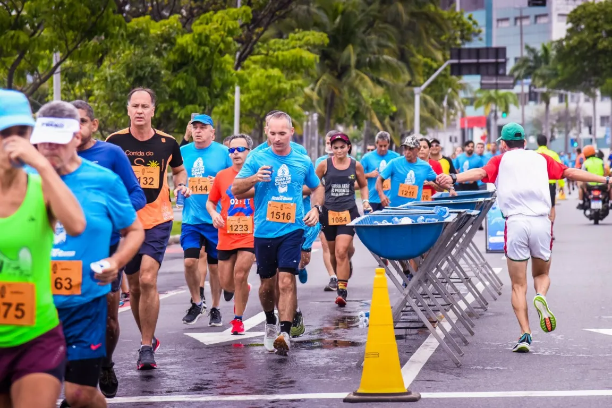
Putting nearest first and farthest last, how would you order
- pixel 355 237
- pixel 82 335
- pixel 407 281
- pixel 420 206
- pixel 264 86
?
pixel 82 335
pixel 407 281
pixel 420 206
pixel 355 237
pixel 264 86

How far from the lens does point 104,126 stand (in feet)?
180

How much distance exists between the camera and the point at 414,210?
16590 millimetres

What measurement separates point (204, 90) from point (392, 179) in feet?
65.6

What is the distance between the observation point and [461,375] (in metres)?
14.1

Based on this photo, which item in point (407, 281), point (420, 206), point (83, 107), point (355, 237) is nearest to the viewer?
point (83, 107)

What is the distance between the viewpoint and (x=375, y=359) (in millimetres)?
12574

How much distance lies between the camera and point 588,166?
157 ft

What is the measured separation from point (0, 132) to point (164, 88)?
3751cm

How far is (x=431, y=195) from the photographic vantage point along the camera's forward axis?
2905cm

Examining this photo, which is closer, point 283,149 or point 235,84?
point 283,149

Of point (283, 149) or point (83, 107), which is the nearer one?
point (83, 107)

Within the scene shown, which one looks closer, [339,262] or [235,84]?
[339,262]

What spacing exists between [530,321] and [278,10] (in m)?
34.9

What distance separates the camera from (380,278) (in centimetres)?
1265

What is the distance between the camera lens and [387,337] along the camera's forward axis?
12642 mm

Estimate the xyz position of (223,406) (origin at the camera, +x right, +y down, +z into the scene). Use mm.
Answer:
(-523, 1280, 12446)

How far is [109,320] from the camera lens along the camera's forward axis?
12.2m

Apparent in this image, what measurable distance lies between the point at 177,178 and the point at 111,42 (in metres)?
17.2

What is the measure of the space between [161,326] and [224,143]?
4.61 m

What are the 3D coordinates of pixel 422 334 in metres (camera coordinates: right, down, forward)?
(1.06, 1.19, 17.82)

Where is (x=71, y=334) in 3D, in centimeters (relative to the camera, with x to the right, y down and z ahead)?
(-107, 60, 900)

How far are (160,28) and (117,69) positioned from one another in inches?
87.5
